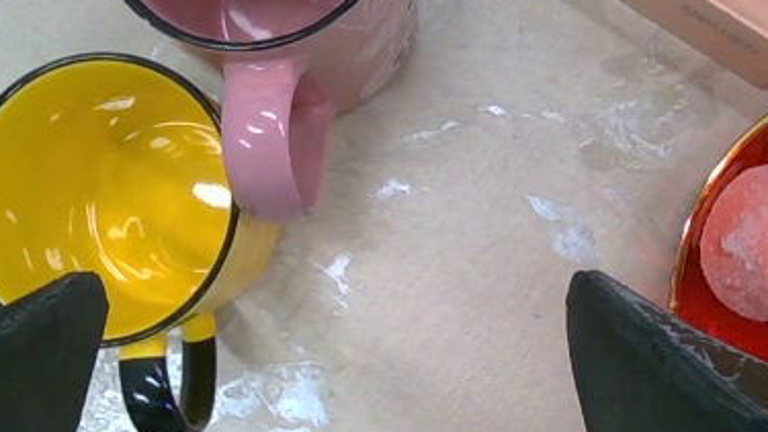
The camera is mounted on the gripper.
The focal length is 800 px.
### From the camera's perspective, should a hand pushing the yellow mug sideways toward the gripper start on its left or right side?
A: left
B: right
A

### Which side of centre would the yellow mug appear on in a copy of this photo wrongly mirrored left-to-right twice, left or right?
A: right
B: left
B

